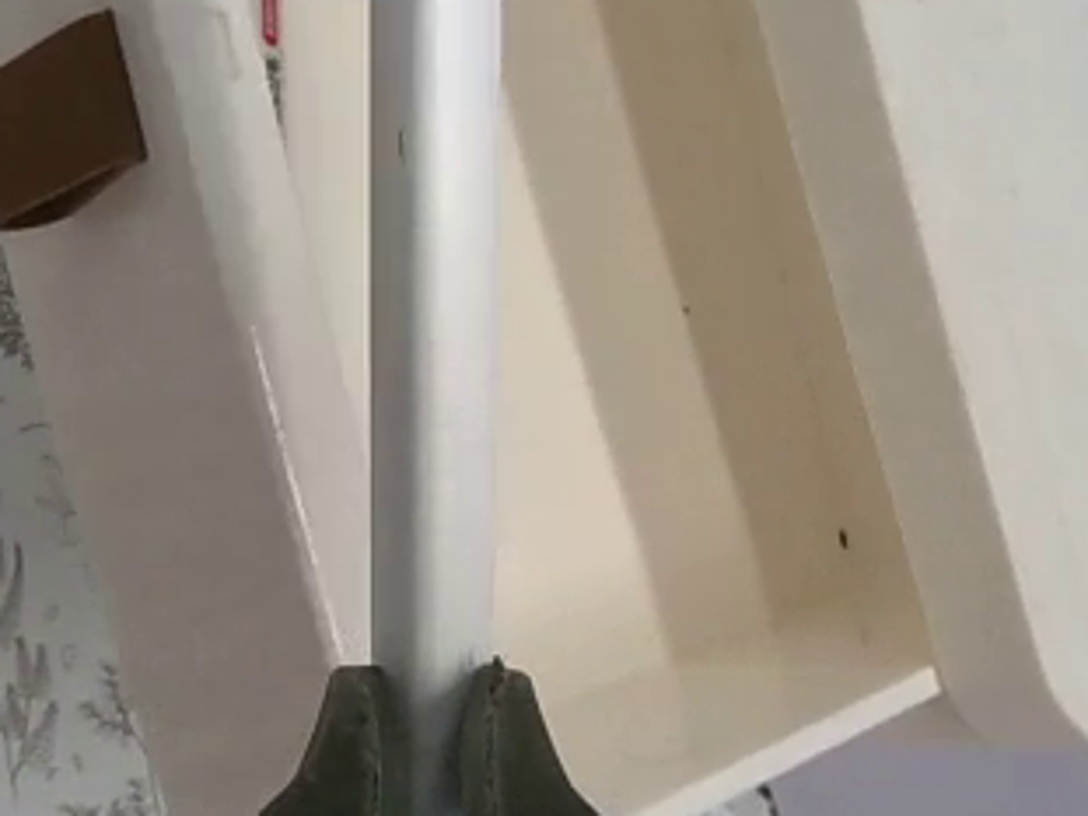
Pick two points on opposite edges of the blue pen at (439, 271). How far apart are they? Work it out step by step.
True size ~ 1.3 cm
Endpoints: (372, 271), (498, 271)
Apparent size = 498 - 372 = 126 px
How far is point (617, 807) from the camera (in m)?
0.205
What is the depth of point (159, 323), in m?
0.190
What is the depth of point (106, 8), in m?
0.180
